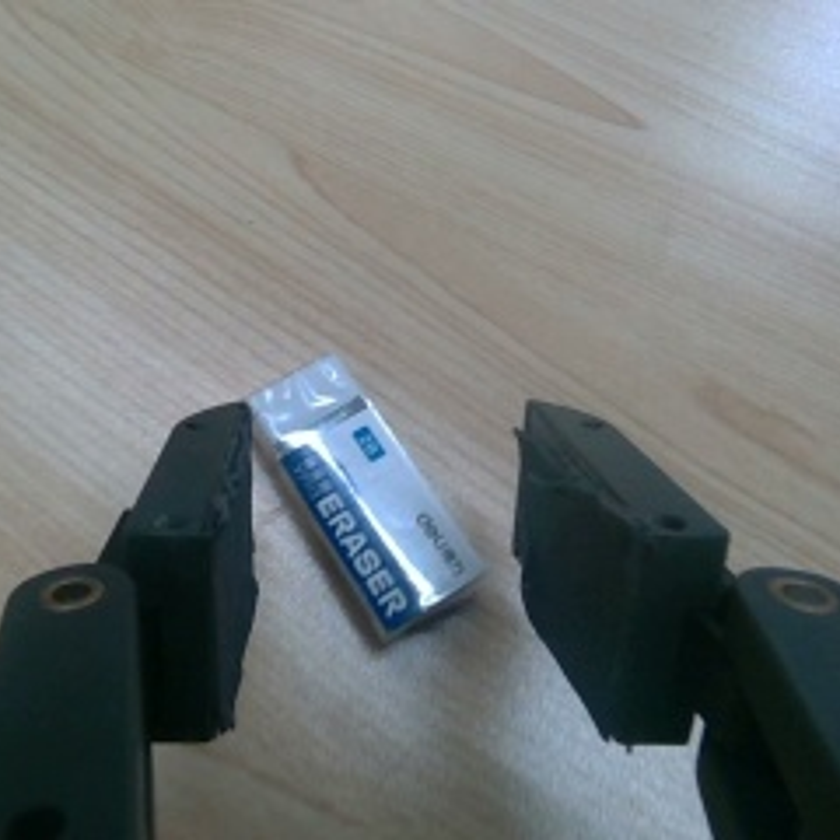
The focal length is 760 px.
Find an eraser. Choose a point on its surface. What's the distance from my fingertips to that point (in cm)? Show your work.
Where the fingertips would meet: at (380, 477), depth ≈ 11.2 cm
Eraser: at (372, 516), depth ≈ 11.3 cm
Ahead = object depth - fingertip depth = 11.3 - 11.2 = 0.1 cm
Right of the fingertips ≈ -0.1 cm
Down from the fingertips ≈ 0.6 cm
Distance = sqrt(ahead^2 + right^2 + down^2) = sqrt(0.1^2 + (-0.1)^2 + 0.6^2) = 0.6 cm
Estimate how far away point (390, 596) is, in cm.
10.9
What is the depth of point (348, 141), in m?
0.159
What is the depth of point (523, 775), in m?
0.109
